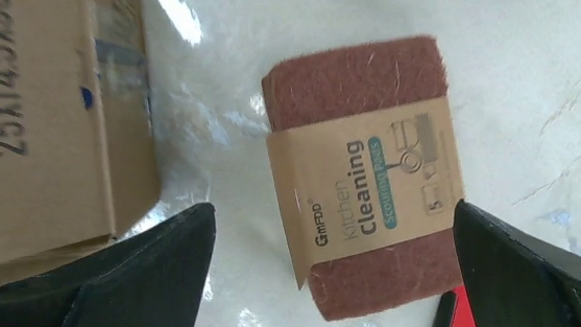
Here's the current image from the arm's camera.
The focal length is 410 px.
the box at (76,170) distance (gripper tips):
100 mm
